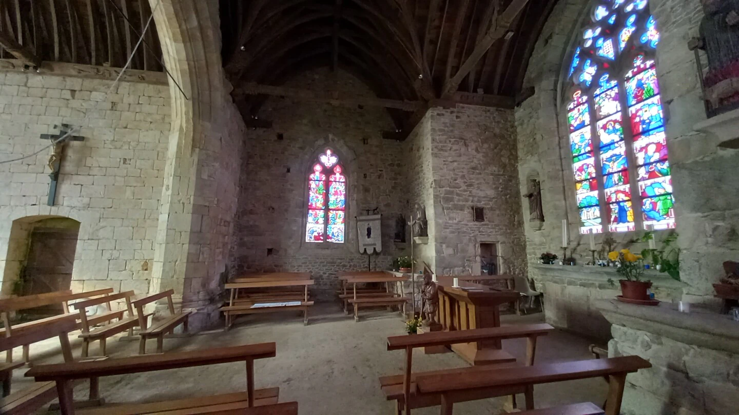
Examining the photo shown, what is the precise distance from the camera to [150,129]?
5.25m

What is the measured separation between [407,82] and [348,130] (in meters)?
2.13

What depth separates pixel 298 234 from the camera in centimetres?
722

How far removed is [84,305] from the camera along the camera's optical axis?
291 cm

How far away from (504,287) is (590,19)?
206 inches

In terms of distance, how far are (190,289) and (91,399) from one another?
2438mm

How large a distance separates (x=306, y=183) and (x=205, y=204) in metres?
3.01

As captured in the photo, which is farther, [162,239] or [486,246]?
[486,246]

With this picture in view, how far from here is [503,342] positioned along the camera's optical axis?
3.90m

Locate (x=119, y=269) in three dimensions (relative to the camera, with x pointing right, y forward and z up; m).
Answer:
(-4.26, 4.82, -1.06)

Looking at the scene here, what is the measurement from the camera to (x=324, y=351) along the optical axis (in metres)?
3.47

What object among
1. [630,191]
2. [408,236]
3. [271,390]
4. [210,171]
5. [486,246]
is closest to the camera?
[271,390]

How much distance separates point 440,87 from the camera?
244 inches

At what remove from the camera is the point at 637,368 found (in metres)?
1.62

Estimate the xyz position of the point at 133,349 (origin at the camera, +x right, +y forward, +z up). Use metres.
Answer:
(-2.99, 3.58, -1.79)

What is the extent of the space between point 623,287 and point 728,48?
226 cm

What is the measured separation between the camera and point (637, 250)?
13.1 feet

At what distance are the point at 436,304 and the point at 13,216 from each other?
691 cm

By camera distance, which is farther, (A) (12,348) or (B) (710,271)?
(B) (710,271)

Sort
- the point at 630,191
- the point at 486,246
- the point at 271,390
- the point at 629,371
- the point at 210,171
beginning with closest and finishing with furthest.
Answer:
the point at 629,371 → the point at 271,390 → the point at 630,191 → the point at 210,171 → the point at 486,246

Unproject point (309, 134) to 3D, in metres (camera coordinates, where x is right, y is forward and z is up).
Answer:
(-1.66, 7.78, 2.01)

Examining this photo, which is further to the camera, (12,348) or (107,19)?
(107,19)

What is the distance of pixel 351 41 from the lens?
686cm
